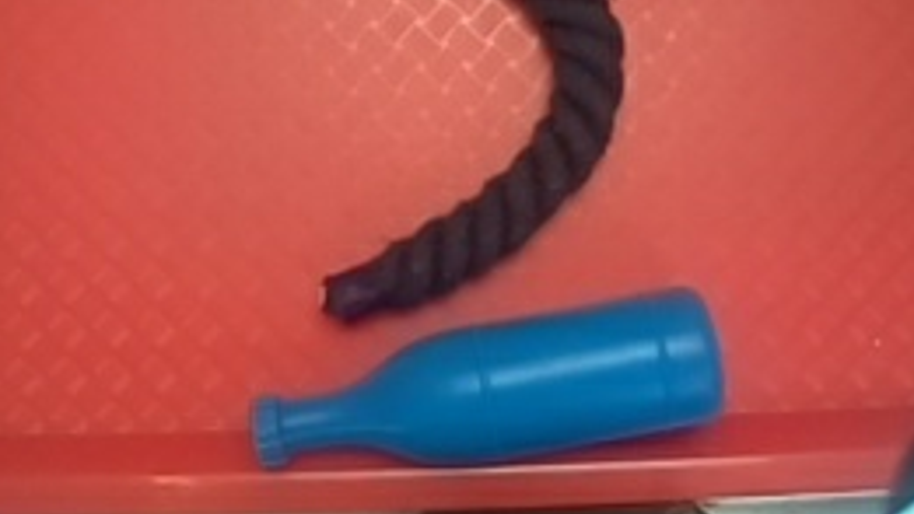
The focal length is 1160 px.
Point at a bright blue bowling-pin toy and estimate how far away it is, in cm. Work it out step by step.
Pixel: (509, 382)
Endpoints: (257, 436), (719, 353)
Size in pixels = sqrt((719 - 257)**2 + (436 - 353)**2) = 469 px
Actual size ~ 11.1 cm
Depth = focal length * actual size / size in pixels = 1160 * 11.1 / 469 = 27.5 cm
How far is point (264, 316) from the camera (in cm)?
28.9
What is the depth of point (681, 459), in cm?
27.5
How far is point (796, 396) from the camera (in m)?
0.289
